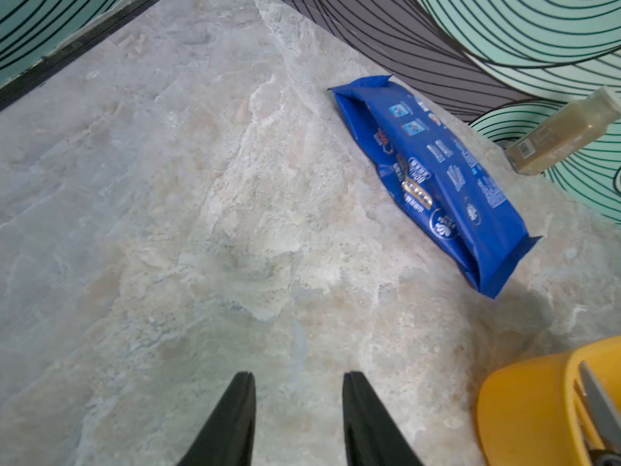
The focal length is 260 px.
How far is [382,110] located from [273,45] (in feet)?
0.46

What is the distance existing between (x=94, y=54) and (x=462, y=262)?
33.9cm

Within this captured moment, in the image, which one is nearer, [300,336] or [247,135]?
[300,336]

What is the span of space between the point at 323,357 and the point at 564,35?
445 millimetres

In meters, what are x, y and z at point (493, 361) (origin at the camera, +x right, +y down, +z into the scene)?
(0.150, 0.099, 0.220)

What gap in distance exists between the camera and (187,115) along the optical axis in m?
0.20

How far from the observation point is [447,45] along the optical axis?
355mm

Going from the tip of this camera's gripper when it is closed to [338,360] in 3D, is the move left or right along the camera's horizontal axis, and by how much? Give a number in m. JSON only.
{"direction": "right", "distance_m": 0.022}

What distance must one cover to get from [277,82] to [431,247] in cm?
21.0

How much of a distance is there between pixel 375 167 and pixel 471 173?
95 millimetres

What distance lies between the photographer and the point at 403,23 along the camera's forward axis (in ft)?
1.14

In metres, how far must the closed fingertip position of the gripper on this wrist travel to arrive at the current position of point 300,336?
0.07

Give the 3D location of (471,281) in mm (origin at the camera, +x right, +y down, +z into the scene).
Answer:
(143, 41, 239)

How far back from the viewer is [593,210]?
0.44m

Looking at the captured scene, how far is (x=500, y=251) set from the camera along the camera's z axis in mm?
257

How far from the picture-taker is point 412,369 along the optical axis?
0.19 metres

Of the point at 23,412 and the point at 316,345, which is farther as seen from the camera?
the point at 316,345

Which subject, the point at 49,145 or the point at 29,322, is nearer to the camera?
the point at 29,322

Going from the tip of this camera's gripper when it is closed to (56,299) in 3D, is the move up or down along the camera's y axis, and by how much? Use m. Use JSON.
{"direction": "up", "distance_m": 0.021}

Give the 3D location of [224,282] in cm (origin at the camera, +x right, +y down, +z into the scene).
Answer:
(-5.4, 2.9, 15.9)

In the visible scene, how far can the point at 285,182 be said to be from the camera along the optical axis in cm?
21.2

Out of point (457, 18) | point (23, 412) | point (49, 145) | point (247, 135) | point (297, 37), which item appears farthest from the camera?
point (457, 18)

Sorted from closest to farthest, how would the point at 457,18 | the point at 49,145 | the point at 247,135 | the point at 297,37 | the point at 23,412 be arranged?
the point at 23,412 < the point at 49,145 < the point at 247,135 < the point at 297,37 < the point at 457,18

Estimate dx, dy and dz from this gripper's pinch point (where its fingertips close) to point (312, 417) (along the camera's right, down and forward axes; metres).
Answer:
(0.005, 0.046, 0.053)

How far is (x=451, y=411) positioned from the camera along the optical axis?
0.18 m

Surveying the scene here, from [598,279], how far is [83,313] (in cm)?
53.3

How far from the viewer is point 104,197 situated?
0.15 metres
